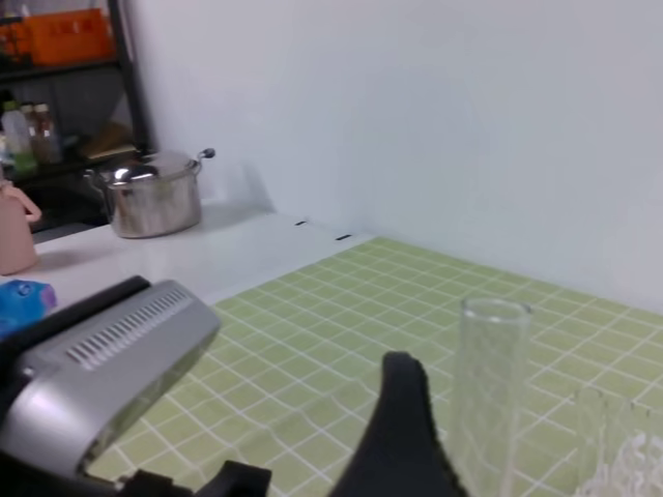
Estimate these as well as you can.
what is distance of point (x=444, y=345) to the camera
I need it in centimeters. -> 75.0 cm
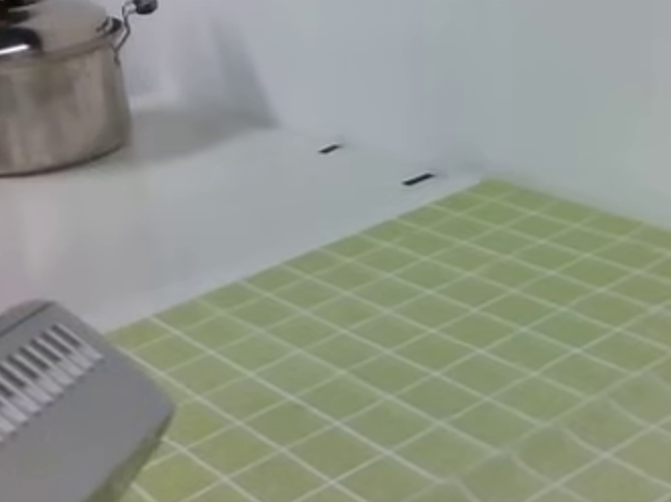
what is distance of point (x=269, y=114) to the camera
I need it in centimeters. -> 137.0 cm
